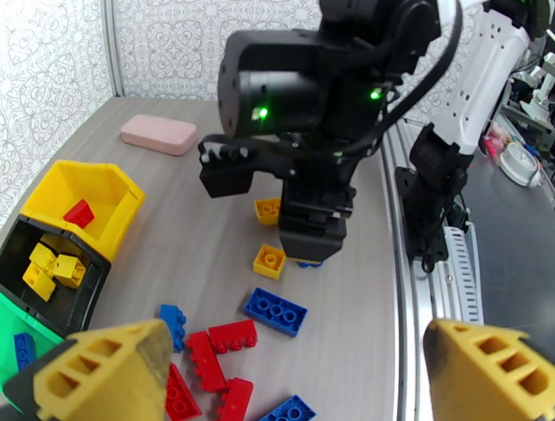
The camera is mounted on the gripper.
Operator: What's the distance to the blue brick at (275, 312) from the camera position? [centimeters]
Robot: 30.7 centimetres.
Operator: Depth to the spot at (346, 174), please. [centimeters]
Robot: 24.0 centimetres.
Operator: Please compare the spot at (368, 199) and the spot at (70, 320) and say which is nearer to the camera.
Robot: The spot at (70, 320).
